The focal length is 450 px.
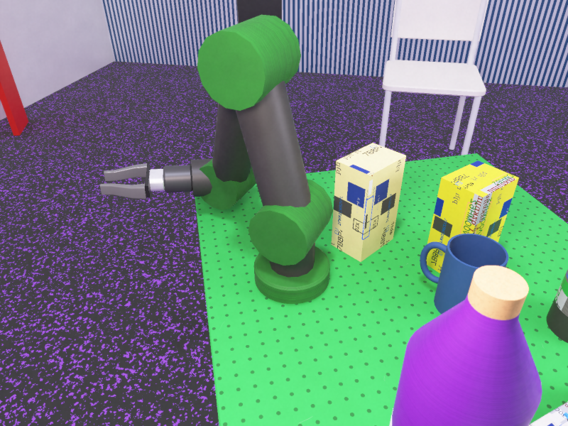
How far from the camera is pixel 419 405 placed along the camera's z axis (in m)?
0.297

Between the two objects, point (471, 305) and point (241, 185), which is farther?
point (241, 185)

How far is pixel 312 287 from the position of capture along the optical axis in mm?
666

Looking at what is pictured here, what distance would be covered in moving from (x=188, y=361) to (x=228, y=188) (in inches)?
29.00

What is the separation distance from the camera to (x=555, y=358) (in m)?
0.591

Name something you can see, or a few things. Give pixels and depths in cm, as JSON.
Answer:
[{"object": "box", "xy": [470, 206], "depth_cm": 63.8}]

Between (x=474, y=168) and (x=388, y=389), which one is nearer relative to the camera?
(x=388, y=389)

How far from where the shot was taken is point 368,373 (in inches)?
22.66

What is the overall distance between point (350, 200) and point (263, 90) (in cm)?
26.8

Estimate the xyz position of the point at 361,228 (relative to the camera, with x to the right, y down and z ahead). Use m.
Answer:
(0.124, 0.025, 0.723)

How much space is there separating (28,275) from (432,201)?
4.827 feet

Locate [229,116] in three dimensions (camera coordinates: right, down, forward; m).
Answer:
(-0.075, -0.132, 0.618)

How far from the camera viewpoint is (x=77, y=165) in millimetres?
2374

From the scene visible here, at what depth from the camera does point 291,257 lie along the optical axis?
0.630 metres

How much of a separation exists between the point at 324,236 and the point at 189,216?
4.076 ft

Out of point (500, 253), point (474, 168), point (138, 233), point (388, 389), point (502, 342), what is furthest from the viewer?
point (138, 233)

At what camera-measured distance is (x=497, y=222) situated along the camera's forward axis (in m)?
0.687

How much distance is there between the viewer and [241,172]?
772 millimetres
